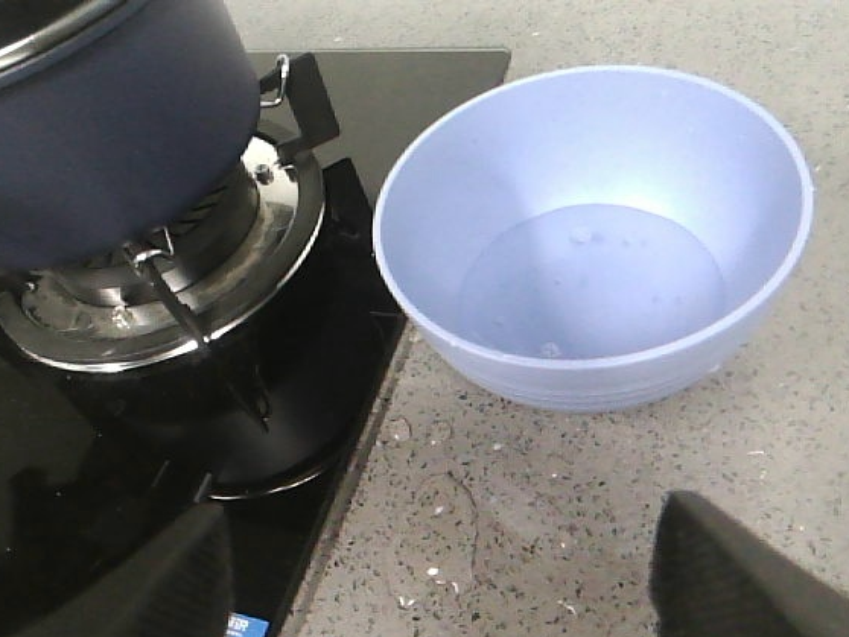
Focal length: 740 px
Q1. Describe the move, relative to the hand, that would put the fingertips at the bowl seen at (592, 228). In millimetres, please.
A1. right 67 / up 4 / forward 231

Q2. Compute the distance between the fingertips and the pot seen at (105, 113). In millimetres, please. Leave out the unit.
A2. 219

